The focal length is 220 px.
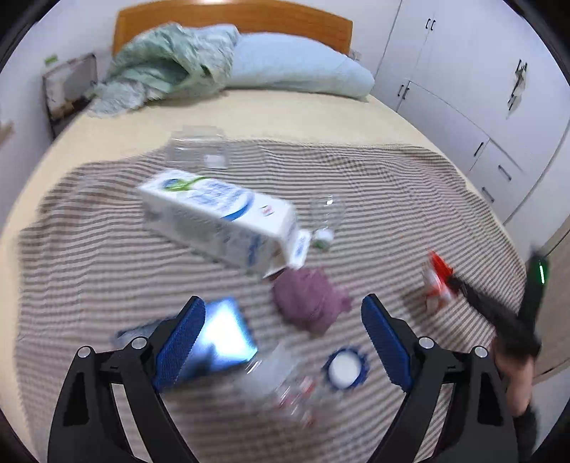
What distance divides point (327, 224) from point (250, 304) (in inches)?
7.28

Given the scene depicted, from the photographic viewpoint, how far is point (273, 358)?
0.21m

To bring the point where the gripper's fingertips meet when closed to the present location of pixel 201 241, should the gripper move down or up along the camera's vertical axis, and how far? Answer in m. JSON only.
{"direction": "up", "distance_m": 0.033}

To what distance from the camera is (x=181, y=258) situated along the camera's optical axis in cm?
25.8

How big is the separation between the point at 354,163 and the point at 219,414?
559mm

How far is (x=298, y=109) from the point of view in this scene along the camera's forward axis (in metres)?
0.70

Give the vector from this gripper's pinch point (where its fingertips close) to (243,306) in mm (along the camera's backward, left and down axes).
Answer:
(-108, 44, 40)

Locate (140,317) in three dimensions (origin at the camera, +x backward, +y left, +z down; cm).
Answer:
(-19.7, 15.8, 8.6)

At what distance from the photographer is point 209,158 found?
40.5 centimetres

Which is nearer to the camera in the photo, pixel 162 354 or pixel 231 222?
pixel 162 354

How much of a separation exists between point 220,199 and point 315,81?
94.9 cm

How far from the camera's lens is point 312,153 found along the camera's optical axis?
495 mm

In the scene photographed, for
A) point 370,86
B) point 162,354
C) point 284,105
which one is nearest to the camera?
point 162,354

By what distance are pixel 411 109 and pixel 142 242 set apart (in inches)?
75.94

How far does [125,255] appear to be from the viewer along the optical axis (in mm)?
236

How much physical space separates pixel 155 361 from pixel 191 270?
0.655ft

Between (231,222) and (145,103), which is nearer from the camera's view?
(231,222)

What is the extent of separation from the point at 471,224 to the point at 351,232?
1.607 ft

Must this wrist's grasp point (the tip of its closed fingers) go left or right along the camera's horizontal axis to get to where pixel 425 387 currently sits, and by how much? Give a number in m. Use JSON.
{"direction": "right", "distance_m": 0.046}

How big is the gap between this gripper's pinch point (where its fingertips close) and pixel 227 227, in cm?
11.9

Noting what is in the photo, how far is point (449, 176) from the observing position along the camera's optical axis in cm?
63.7

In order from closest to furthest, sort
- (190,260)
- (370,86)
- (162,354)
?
(162,354) → (190,260) → (370,86)

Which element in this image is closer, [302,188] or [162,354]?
[162,354]

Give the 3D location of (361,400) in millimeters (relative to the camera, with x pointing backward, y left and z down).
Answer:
(-188, -89, 181)

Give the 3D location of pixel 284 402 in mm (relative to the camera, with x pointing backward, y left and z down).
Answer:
(-178, -1, 164)

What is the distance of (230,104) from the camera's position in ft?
2.08

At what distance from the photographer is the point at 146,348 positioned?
0.07m
